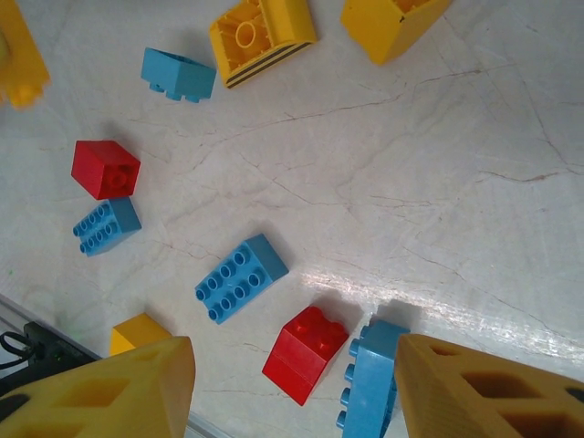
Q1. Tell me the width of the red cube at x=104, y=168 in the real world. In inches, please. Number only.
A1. 2.0

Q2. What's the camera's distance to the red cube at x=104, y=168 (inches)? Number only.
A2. 10.4

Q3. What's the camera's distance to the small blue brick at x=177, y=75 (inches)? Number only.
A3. 8.2

